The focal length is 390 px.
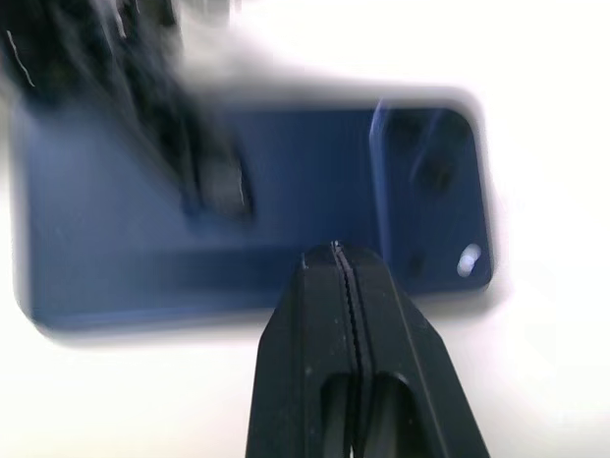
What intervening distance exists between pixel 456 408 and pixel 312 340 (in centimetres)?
2.2

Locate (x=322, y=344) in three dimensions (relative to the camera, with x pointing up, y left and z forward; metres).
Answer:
(-0.018, -0.003, 0.059)

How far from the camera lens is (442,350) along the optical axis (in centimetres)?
6.2

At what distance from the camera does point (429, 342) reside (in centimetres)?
6.3

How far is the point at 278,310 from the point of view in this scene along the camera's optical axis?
69 mm

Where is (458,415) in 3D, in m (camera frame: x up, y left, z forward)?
(-0.026, -0.022, 0.054)

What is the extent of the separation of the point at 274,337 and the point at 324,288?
0.012 m

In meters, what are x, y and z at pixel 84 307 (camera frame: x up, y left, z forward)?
(-0.024, 0.066, 0.115)

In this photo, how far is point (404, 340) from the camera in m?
0.061

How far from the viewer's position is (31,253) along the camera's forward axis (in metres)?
0.114

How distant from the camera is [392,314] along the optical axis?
6.5 cm

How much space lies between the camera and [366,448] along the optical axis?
63mm

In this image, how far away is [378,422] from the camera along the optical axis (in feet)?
0.199

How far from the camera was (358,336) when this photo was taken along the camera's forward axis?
6.1cm

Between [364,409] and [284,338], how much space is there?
1.6cm
